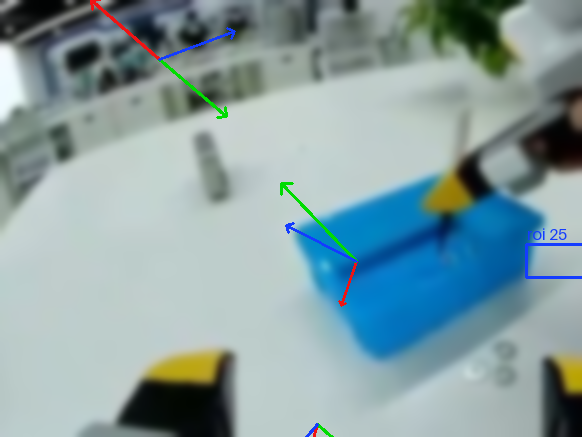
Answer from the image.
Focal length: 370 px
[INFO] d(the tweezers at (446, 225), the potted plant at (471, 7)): 551 millimeters
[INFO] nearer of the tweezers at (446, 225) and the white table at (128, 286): the tweezers
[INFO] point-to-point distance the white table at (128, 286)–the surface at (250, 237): 152 millimeters
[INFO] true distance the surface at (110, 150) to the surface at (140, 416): 1020 millimeters
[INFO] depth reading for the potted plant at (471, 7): 567 millimeters
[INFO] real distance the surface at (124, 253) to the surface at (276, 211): 206 millimeters
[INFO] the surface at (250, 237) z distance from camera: 409 millimeters
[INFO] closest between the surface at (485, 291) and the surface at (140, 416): the surface at (140, 416)
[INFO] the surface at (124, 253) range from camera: 438 millimeters
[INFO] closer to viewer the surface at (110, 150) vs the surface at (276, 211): the surface at (276, 211)
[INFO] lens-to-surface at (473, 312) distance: 242 millimeters
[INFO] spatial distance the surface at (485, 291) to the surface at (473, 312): 18 millimeters
